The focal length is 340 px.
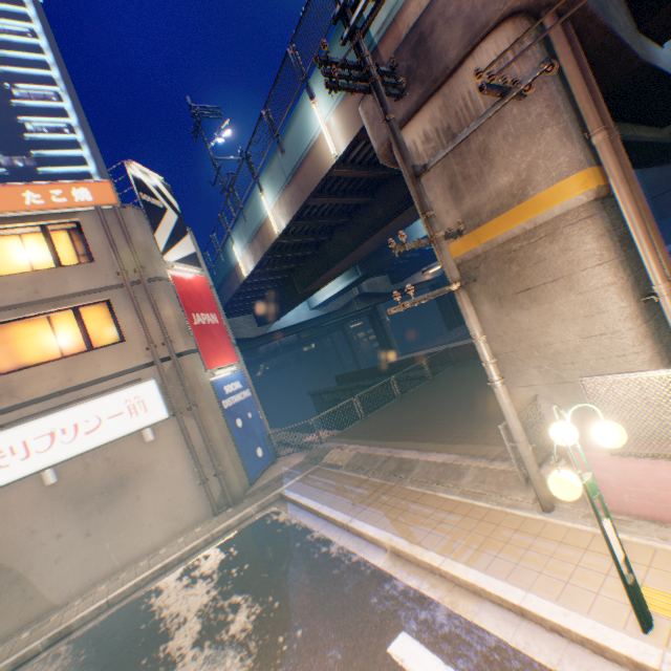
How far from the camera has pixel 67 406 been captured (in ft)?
35.2

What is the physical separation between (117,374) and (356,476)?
8612 millimetres

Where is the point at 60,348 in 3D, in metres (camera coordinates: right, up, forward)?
(-9.18, -0.44, 11.19)

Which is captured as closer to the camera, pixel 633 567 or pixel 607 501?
pixel 633 567

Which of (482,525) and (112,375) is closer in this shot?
(482,525)

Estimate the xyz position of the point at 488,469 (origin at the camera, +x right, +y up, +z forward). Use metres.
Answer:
(3.32, -2.91, 7.30)

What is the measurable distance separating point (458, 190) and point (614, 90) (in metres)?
4.70

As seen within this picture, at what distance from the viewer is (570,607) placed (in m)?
4.03

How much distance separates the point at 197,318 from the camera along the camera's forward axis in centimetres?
1389

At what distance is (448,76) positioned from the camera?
6414 mm

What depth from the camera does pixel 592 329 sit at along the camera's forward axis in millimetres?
5895

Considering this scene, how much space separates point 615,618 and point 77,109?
5598 centimetres

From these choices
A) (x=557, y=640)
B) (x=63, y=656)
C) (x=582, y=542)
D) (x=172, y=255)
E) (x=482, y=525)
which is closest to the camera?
(x=557, y=640)

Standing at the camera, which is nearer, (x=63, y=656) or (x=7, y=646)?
(x=63, y=656)

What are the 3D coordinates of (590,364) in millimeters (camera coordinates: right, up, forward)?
(4628, -523, 6082)

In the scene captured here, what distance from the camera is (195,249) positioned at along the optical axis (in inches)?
627

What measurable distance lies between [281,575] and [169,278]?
1097cm

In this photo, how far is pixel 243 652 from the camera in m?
5.58

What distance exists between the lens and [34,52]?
37594 millimetres

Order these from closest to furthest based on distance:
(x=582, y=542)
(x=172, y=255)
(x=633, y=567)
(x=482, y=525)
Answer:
(x=633, y=567) → (x=582, y=542) → (x=482, y=525) → (x=172, y=255)

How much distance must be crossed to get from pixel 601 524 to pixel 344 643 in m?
4.01

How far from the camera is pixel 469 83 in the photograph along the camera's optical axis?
621 cm

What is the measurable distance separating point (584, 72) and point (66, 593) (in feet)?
56.5
